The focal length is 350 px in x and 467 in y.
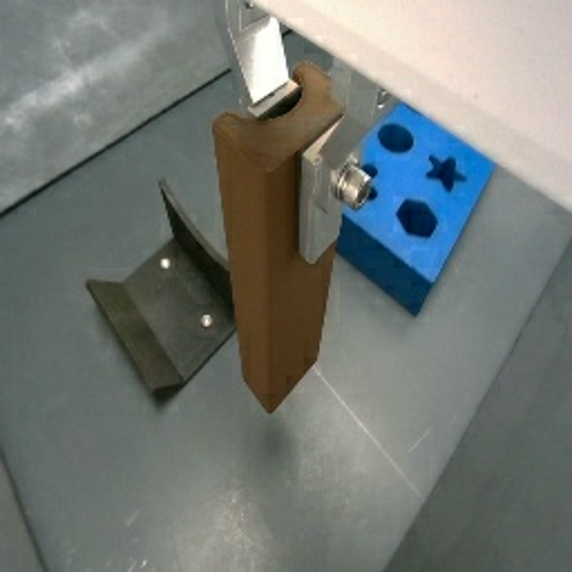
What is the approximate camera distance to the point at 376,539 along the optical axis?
28.5 centimetres

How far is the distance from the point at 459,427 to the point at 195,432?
24.6 cm

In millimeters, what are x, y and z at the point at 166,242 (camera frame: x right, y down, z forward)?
(-134, -39, 414)

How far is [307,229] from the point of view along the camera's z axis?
0.140 m

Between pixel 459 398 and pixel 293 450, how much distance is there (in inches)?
6.51

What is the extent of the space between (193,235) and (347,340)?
176 millimetres

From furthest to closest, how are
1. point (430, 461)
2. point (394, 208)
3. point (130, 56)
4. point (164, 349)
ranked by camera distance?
point (130, 56)
point (394, 208)
point (164, 349)
point (430, 461)

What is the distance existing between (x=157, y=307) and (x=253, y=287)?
0.231m

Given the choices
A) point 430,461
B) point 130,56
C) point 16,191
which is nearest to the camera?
point 430,461

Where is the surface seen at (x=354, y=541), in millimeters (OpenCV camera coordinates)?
(61, 158, 284)

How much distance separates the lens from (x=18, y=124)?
0.429 metres

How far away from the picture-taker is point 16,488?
0.299m

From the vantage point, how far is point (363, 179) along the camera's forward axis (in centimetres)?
11.9

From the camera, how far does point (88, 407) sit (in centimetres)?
32.9

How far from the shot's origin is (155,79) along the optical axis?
50.3 centimetres

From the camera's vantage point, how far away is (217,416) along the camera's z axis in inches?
12.86

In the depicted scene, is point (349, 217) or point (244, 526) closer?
point (244, 526)

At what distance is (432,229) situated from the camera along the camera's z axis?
0.374 meters

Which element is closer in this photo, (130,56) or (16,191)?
(16,191)

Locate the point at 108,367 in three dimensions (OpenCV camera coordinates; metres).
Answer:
(-0.171, 0.061, 0.346)

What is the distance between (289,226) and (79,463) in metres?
0.279

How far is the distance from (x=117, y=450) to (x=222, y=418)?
96 mm
